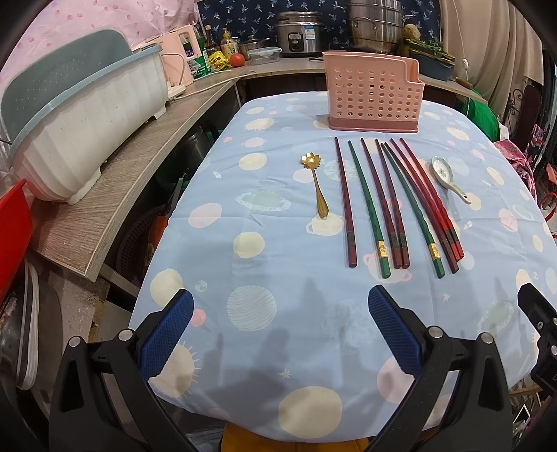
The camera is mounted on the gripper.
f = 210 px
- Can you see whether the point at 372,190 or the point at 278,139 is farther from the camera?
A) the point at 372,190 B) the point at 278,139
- B) the point at 278,139
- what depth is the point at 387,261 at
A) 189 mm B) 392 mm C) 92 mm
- A) 189 mm
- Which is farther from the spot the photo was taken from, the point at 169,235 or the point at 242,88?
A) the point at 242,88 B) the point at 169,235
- A) the point at 242,88
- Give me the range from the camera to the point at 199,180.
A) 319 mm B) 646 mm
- A) 319 mm
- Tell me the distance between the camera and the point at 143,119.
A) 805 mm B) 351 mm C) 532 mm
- B) 351 mm
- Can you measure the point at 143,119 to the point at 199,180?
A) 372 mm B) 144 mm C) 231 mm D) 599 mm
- C) 231 mm
